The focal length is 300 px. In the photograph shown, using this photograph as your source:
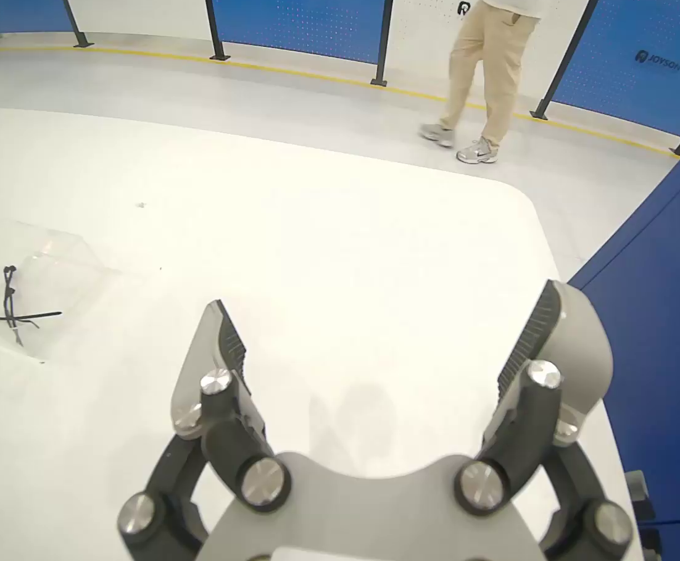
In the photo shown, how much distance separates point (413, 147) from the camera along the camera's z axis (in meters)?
1.890

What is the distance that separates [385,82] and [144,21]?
2.303m

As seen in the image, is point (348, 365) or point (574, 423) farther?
point (348, 365)

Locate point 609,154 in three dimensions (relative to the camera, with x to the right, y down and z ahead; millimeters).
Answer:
(2149, -1010, 2084)

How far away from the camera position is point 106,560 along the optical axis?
0.511 ft

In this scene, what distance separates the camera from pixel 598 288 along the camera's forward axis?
0.338 m

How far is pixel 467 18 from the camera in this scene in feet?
4.591

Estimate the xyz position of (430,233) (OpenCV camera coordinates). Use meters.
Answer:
(0.110, -0.055, 0.339)

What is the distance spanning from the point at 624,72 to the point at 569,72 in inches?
15.88

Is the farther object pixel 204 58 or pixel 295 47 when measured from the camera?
pixel 204 58

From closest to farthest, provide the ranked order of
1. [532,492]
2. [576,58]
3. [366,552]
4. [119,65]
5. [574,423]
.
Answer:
[366,552], [574,423], [532,492], [576,58], [119,65]

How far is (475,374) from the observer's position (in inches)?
9.16

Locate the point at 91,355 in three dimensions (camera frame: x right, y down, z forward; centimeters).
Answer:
(-19.0, 5.8, 23.3)

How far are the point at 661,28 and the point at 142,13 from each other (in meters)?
4.211

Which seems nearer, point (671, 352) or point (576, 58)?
point (671, 352)

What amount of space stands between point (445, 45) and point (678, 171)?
8.738 feet

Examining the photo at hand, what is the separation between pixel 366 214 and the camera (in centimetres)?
35.4

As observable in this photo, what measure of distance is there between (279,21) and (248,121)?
3.626 feet

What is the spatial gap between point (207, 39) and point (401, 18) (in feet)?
5.735

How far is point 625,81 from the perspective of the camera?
1.996 meters

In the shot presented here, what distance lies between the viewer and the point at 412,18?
2.125 meters

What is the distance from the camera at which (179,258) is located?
300 millimetres

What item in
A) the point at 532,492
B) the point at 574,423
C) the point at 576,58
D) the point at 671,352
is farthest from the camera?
the point at 576,58
